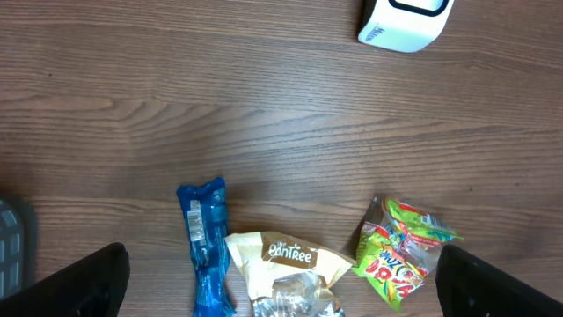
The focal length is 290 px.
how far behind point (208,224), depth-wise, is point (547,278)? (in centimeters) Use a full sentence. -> Point (547,278) is more remote from the camera than point (208,224) by 10.2 cm.
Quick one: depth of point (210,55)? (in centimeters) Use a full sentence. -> In this image, the depth of point (210,55) is roughly 36.1 cm.
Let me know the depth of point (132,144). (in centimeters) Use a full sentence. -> Point (132,144) sits 35.6 cm from the camera.
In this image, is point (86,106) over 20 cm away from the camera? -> yep
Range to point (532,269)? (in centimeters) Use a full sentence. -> The estimated depth of point (532,269) from the camera is 44.2 cm.
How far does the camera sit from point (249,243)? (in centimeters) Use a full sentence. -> The camera is separated from point (249,243) by 35.0 cm.
